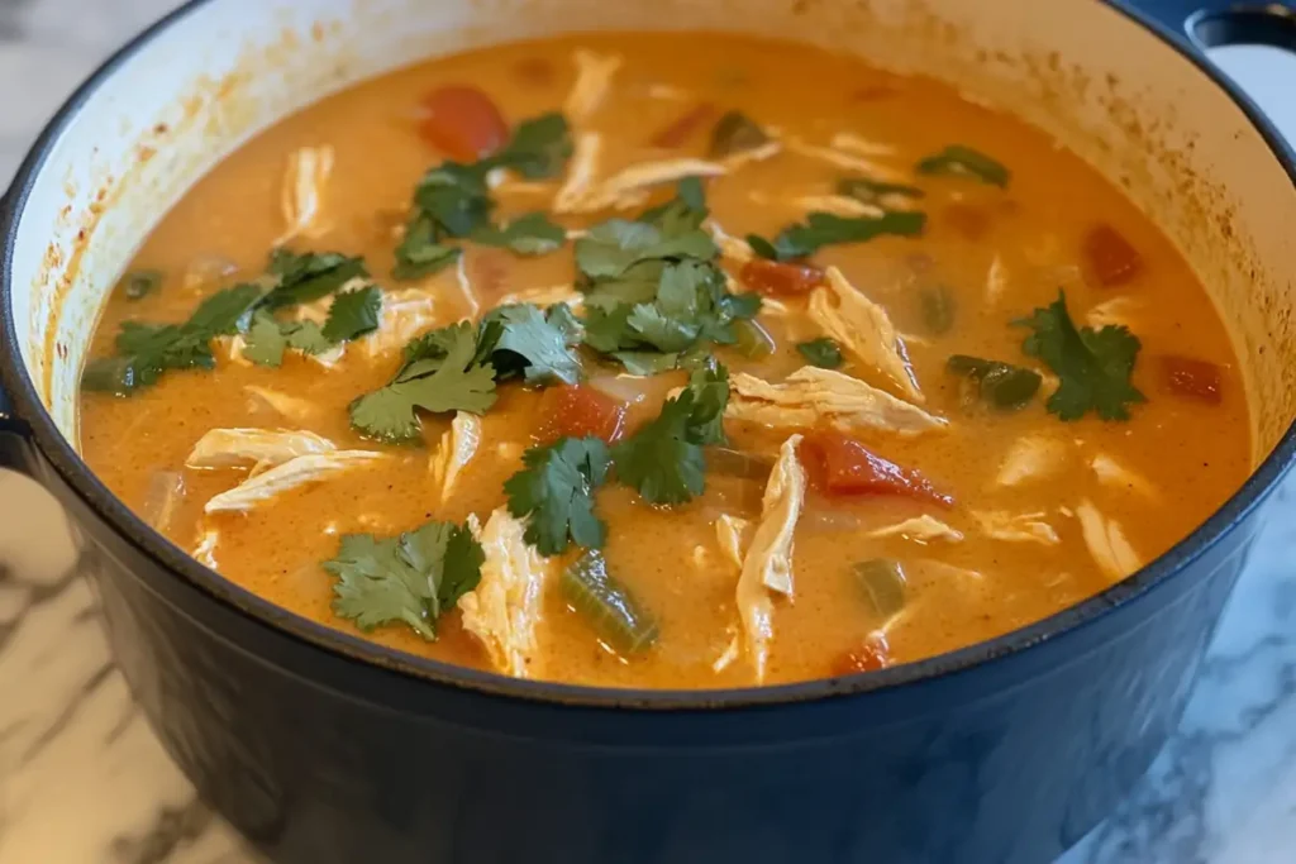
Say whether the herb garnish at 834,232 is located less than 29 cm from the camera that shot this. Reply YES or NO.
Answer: NO
